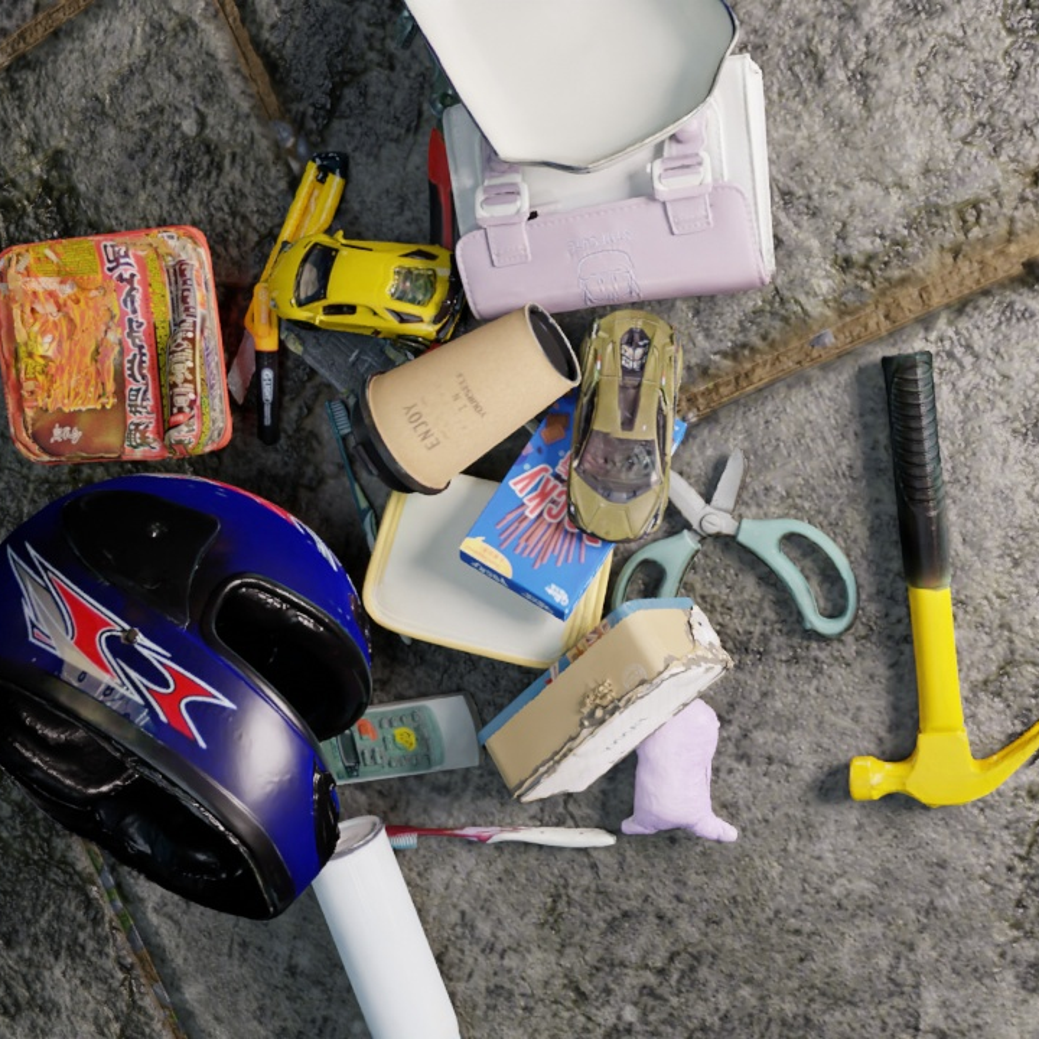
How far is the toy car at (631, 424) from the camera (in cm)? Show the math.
Opposite edges: (639, 309), (611, 542)
Real size across the line of sight ≈ 15.3 cm
Apparent size = √((639 - 611)² + (542 - 309)²) = 235 px
Focal length ≈ 1320 px
Distance = focal length × real size / apparent size = 1320 × 15.3 / 235 = 85.9 cm
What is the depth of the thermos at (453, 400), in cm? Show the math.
Opposite edges: (370, 462), (553, 318)
Real size across the line of sight ≈ 15.3 cm
Apparent size = √((553 - 370)² + (462 - 318)²) = 233 px
Distance = focal length × real size / apparent size = 1320 × 15.3 / 233 = 86.7 cm
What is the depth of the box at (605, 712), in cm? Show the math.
Opposite edges: (503, 779), (703, 613)
Real size across the line of sight ≈ 17.6 cm
Apparent size = √((703 - 503)² + (779 - 613)²) = 260 px
Distance = focal length × real size / apparent size = 1320 × 17.6 / 260 = 89.4 cm
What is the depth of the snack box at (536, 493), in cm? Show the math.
Opposite edges: (572, 395), (464, 563)
Real size across the line of sight ≈ 13.4 cm
Apparent size = √((572 - 464)² + (563 - 395)²) = 200 px
Distance = focal length × real size / apparent size = 1320 × 13.4 / 200 = 88.4 cm
